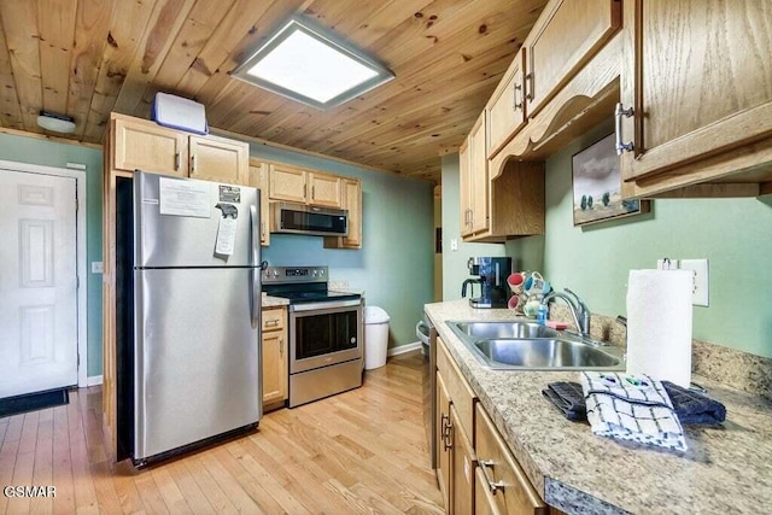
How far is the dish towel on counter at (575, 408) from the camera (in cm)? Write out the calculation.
Opposite edges: (545, 398), (724, 405)
True size ~ 33.8 cm
Size in pixels = sqrt((724 - 545)**2 + (405 - 398)**2) = 179 px
Focal length ~ 360 px
Depth = focal length * true size / size in pixels = 360 * 33.8 / 179 = 68.0 cm
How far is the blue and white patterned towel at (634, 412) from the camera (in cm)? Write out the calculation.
Opposite edges: (581, 373), (686, 451)
True size ~ 22.7 cm
Size in pixels = sqrt((686 - 581)**2 + (451 - 373)**2) = 131 px
Depth = focal length * true size / size in pixels = 360 * 22.7 / 131 = 62.4 cm
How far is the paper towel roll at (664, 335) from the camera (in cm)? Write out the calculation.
Opposite edges: (661, 269), (658, 381)
True size ~ 24.8 cm
Size in pixels = sqrt((661 - 658)**2 + (381 - 269)**2) = 112 px
Depth = focal length * true size / size in pixels = 360 * 24.8 / 112 = 79.7 cm
